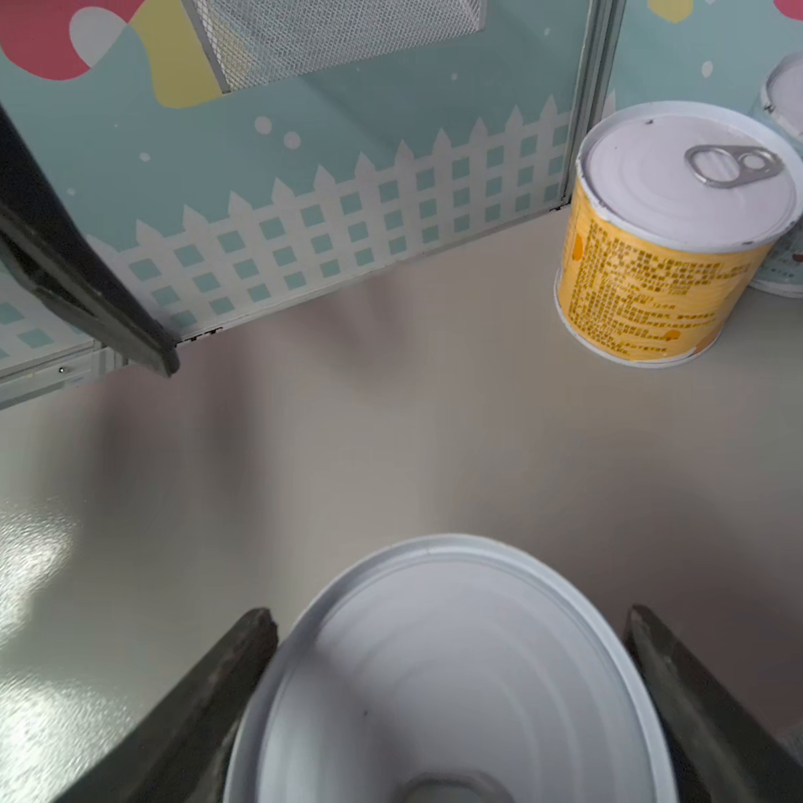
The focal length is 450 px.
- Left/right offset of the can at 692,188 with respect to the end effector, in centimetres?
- 8.5 centimetres right
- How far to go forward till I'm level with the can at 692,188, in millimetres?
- 101 millimetres
